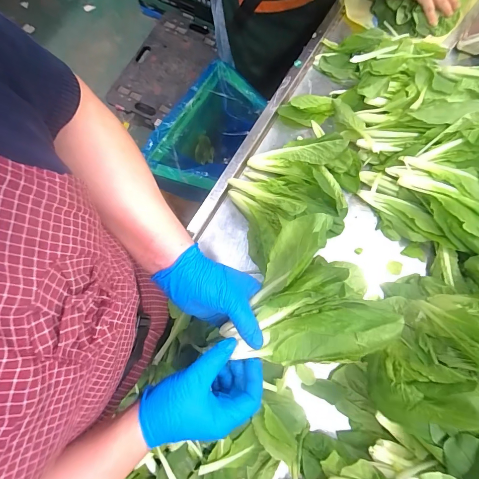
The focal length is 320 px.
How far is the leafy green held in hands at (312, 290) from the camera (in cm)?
35.7
